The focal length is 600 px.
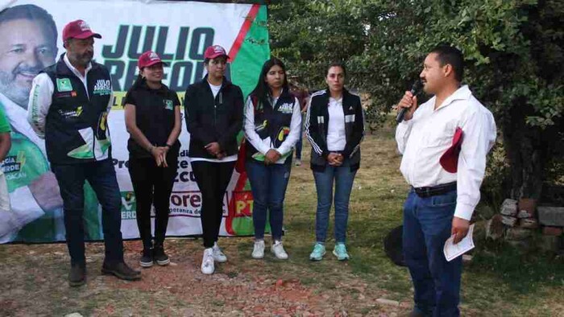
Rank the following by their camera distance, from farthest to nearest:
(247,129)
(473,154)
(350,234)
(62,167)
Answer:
(350,234)
(247,129)
(62,167)
(473,154)

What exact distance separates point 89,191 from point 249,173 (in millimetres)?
1601

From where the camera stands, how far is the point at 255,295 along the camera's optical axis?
15.8ft

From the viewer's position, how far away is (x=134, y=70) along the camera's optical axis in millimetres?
5918

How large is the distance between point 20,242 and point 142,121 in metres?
1.86

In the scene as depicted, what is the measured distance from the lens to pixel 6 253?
19.0 feet

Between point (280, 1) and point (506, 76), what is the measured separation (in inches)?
98.9

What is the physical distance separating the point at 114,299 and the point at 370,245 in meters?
2.74

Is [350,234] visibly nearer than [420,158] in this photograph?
No

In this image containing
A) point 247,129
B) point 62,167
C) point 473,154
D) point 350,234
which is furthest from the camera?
point 350,234

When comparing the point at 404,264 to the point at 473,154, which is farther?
the point at 404,264

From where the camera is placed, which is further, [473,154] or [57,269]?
[57,269]

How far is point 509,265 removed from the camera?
5.47 meters

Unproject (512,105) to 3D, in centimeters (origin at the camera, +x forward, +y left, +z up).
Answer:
(483, -184, 42)

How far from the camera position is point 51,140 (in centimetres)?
465

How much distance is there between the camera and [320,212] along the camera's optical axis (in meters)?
5.65

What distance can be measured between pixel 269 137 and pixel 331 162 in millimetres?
604

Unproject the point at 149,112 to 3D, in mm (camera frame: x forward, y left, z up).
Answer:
(5145, 1130, 395)

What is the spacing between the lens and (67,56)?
4.69 m

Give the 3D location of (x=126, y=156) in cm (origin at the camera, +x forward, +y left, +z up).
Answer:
(583, 151, 2)

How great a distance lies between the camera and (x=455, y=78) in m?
3.65

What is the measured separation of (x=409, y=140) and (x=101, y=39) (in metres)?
3.38

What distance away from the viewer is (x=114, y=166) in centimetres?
531
